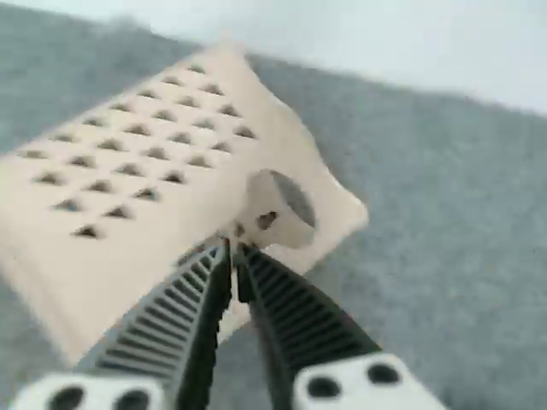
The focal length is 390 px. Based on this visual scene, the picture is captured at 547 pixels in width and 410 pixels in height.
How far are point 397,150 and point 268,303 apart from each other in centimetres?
18.8

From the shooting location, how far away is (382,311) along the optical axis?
0.241 metres

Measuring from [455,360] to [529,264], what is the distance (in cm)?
8.7

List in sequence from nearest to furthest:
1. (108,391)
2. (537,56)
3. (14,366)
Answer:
(108,391) → (14,366) → (537,56)

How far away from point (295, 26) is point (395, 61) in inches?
3.10

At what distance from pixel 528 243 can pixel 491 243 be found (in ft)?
0.103

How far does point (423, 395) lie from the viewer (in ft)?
0.234

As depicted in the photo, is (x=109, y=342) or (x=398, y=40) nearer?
(x=109, y=342)

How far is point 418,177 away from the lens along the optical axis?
257 millimetres

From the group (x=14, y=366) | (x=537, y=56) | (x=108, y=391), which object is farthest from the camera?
(x=537, y=56)

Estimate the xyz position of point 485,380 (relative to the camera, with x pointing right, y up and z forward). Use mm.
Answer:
(141, -115, 250)

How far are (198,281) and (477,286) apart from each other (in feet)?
0.723

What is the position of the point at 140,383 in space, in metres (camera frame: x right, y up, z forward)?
(-0.023, -0.034, 0.073)

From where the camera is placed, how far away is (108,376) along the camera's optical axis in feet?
0.250

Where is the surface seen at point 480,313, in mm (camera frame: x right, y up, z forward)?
(141, -73, 255)

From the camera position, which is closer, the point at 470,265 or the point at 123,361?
the point at 123,361

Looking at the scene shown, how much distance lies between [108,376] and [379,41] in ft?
0.875

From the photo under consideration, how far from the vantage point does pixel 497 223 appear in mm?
267

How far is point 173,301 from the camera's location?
9.9cm

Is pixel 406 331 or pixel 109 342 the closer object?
pixel 109 342

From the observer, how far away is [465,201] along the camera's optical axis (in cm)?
26.3

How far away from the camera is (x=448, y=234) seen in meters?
0.256

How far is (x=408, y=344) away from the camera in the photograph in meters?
0.241
